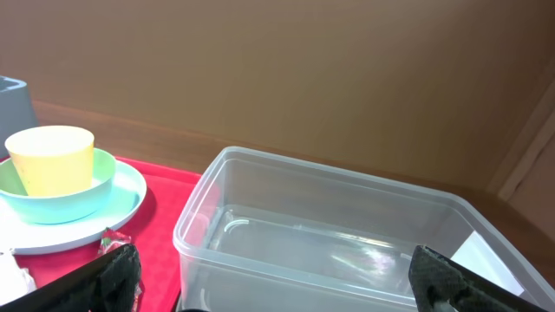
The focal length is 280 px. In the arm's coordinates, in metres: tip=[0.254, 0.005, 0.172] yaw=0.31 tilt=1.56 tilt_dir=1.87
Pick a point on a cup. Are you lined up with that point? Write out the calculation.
Cup: at (55, 160)
Spot straight below the gripper: below the picture
Offset right in the picture ≈ -0.211 m
Offset up in the picture ≈ 0.186 m
Picture right, in the arm's axes = (cos(yaw), sin(yaw)) = (cos(0.31), sin(0.31)) = (0.952, 0.305)
Picture up, in the arm's axes = (-sin(yaw), cos(yaw)) = (-0.305, 0.952)
Move = offset right * picture right + offset up * picture up = -0.211 * (0.952, 0.305) + 0.186 * (-0.305, 0.952) = (-0.258, 0.113) m
Goal = tip + move = (0.254, 0.005) + (-0.258, 0.113) = (-0.004, 0.118) m
Distance to move = sqrt((-0.258)^2 + 0.113^2) = 0.282 m
Lined up (within 0.02 m)? 0.282 >= 0.02, so no
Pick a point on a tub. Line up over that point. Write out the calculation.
Tub: at (347, 226)
Spot straight below the gripper: below the picture
Offset right in the picture ≈ 0.134 m
Offset up in the picture ≈ 0.237 m
Picture right, in the arm's axes = (cos(yaw), sin(yaw)) = (cos(0.31), sin(0.31)) = (0.952, 0.305)
Picture up, in the arm's axes = (-sin(yaw), cos(yaw)) = (-0.305, 0.952)
Move = offset right * picture right + offset up * picture up = 0.134 * (0.952, 0.305) + 0.237 * (-0.305, 0.952) = (0.055, 0.266) m
Goal = tip + move = (0.254, 0.005) + (0.055, 0.266) = (0.309, 0.271) m
Distance to move = sqrt(0.055^2 + 0.266^2) = 0.272 m
Lined up to begin with (within 0.02 m)? 0.272 >= 0.02, so no
